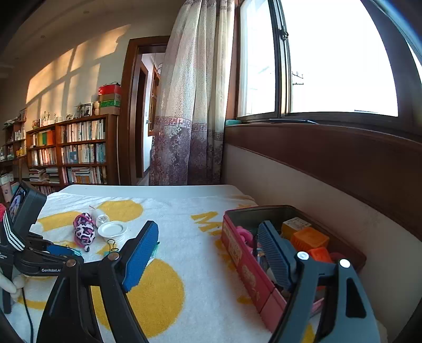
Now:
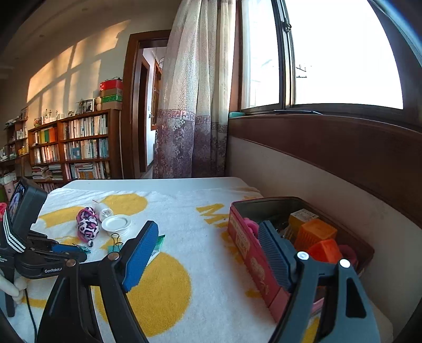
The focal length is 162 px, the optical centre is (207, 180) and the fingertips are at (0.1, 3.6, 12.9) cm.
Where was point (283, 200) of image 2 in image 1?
[277, 208]
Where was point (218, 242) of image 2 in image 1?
[212, 250]
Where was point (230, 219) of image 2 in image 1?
[224, 227]
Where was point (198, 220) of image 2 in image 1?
[193, 227]
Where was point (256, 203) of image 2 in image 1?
[250, 212]
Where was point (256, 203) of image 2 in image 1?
[250, 211]
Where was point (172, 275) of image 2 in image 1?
[166, 281]
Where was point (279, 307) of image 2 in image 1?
[271, 313]
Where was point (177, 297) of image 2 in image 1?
[170, 302]
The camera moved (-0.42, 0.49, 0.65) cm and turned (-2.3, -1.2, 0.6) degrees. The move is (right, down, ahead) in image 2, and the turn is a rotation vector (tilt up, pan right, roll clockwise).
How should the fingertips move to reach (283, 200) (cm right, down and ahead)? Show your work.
Match in image 1: (277, 208)
Lens distortion: small
Without the rotation = (277, 208) rotated by (2.3, 1.2, -0.6) degrees = (281, 201)
Shift in x = 281 − 283 = -2 px, too small to triangulate
Estimated depth ≈ 33.6 cm
Right of the camera ≈ 17.3 cm
Down from the camera ≈ 4.5 cm
From the fingertips = (right, down, depth) − fingertips = (17.3, 4.5, 33.6) − (0.1, 3.6, 12.9) = (17.2, 0.9, 20.7) cm
Between the fingers? no
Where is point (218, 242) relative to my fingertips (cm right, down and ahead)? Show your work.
Match in image 1: (212, 250)
Lens distortion: small
Without the rotation = (212, 250) rotated by (2.3, 1.2, -0.6) degrees = (216, 242)
Shift in x = 216 − 218 = -2 px, too small to triangulate
Estimated depth ≈ 27.4 cm
Right of the camera ≈ 2.1 cm
Down from the camera ≈ 11.2 cm
From the fingertips = (right, down, depth) − fingertips = (2.1, 11.2, 27.4) − (0.1, 3.6, 12.9) = (2.0, 7.6, 14.5) cm
Between the fingers? no
